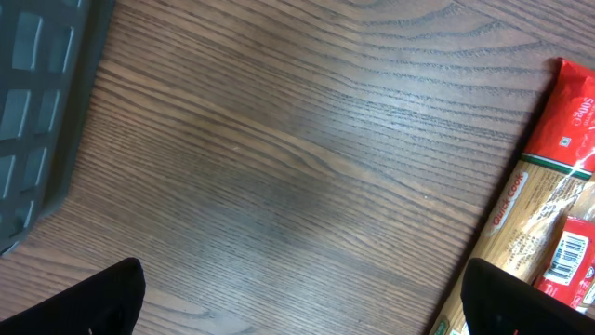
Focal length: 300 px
left-right and up-down from the gripper axis to the red packet located at [564, 280]:
168 mm to the right and 74 mm down
gripper lateral delta to the package located at [552, 172]:
167 mm to the right
the white printed label located at [571, 249] L-R distance from jaws:
170 mm to the right
the red packet located at [564, 280] depth along approach from fingertips:
68 mm
